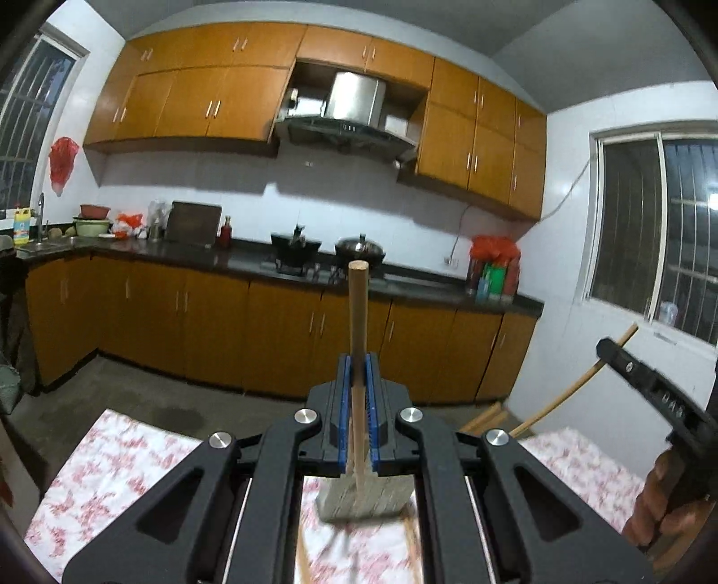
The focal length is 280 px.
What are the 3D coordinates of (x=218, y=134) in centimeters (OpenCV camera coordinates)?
(-84.4, -95.3, 132.2)

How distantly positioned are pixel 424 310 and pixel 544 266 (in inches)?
43.77

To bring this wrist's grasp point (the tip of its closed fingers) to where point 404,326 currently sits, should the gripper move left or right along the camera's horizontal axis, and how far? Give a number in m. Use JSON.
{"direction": "right", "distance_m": 0.264}

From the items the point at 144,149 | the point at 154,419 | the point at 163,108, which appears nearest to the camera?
the point at 154,419

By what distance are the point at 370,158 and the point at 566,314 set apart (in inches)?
71.00

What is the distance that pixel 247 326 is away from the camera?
1409 millimetres

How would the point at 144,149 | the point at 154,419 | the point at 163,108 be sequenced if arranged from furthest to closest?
1. the point at 144,149
2. the point at 163,108
3. the point at 154,419

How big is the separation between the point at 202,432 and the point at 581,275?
8.071ft

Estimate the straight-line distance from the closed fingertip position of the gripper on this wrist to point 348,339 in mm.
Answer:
1415

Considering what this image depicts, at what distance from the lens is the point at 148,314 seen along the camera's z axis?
1.282 m

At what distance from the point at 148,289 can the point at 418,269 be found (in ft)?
6.174

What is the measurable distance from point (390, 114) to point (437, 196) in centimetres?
75.0

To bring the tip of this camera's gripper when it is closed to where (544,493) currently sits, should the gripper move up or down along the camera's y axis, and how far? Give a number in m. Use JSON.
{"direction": "down", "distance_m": 0.016}

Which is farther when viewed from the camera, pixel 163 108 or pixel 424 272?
pixel 424 272

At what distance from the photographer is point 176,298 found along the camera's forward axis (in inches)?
51.06

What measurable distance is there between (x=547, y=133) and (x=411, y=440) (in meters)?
2.679

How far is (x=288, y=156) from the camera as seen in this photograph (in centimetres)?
178.3

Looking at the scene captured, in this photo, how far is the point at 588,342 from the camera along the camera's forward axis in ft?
4.244

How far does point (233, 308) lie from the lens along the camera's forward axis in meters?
1.373

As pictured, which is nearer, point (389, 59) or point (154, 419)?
point (154, 419)

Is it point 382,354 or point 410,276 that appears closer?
point 382,354

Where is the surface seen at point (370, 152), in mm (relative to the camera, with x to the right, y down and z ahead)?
(90, -971, 1771)

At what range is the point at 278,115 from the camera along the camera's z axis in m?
1.387

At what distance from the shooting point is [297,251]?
1549 mm

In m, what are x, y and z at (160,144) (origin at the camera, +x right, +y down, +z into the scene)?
(-1.410, -1.051, 1.391)

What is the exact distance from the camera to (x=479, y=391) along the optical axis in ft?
5.926

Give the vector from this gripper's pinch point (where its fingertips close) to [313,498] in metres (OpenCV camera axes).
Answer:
(-0.071, 0.297, 0.220)
